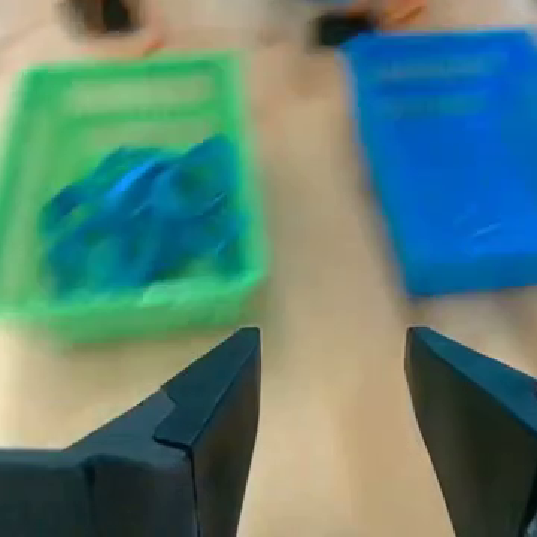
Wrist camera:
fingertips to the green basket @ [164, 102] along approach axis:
0.19m
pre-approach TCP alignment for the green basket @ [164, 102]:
Left: 0.08m / up: 0.05m
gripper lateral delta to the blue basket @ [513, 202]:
Right: 0.12m
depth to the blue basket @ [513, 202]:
0.28m
